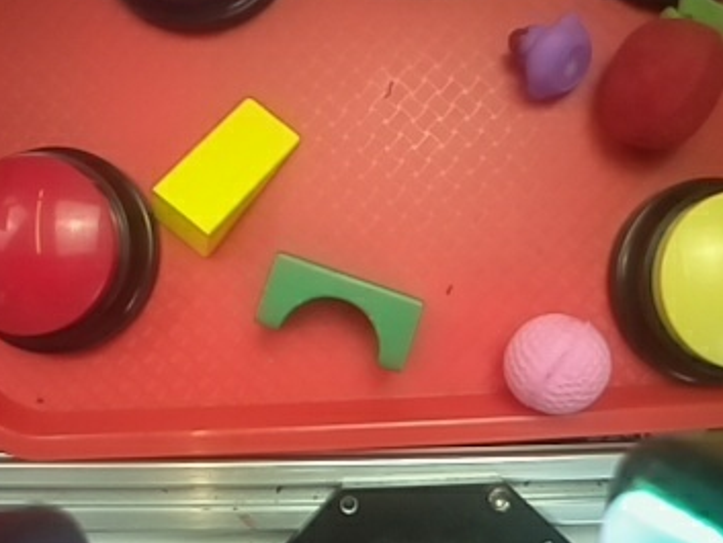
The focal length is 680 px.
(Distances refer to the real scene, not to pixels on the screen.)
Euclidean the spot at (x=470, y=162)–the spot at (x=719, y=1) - 14.0 cm
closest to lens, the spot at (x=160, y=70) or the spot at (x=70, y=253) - the spot at (x=70, y=253)
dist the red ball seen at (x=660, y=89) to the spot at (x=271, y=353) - 19.0 cm
